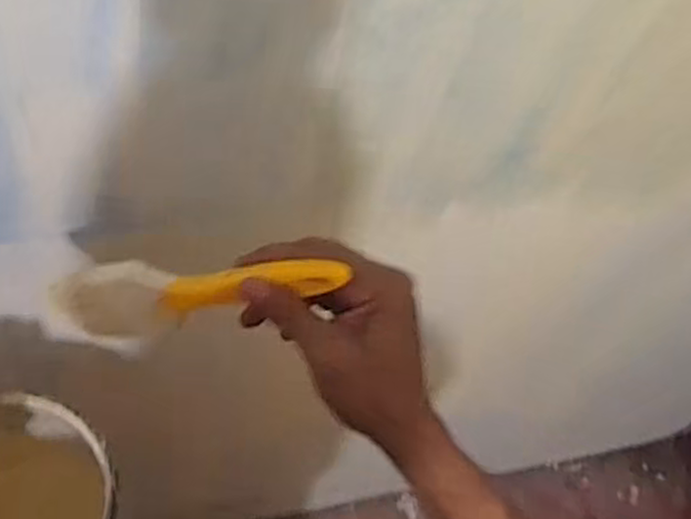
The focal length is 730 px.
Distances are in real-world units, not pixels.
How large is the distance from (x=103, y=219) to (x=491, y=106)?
1.084ft

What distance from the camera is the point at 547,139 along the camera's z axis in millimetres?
686

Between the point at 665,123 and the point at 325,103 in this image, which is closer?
the point at 325,103

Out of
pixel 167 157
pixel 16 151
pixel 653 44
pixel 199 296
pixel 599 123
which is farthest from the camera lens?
pixel 599 123

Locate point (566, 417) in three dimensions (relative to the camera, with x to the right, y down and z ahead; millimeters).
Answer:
(413, 305, 1547)

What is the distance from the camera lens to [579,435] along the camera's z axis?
157.4 centimetres

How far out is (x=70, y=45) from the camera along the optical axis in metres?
0.440

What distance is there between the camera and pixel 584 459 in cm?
167.1

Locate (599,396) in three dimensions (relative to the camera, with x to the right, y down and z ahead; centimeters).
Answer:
(46.6, 25.7, 152.3)

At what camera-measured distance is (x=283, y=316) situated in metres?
0.404

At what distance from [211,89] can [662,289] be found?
93.2cm

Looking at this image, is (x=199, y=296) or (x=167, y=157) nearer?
(x=199, y=296)

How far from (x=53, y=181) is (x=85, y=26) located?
14.2 cm

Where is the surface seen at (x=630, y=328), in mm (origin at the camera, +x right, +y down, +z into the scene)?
(466, 115, 1364)

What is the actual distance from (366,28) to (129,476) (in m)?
0.861

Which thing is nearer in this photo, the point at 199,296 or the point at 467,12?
the point at 199,296

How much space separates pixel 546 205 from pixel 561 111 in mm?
160

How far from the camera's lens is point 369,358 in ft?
1.304

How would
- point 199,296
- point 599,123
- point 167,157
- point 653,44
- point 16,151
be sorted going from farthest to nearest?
point 599,123
point 653,44
point 167,157
point 16,151
point 199,296

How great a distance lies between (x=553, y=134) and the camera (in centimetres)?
68.4

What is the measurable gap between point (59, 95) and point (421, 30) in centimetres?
25.7

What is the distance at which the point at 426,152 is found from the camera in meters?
0.650

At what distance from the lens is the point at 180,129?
533mm
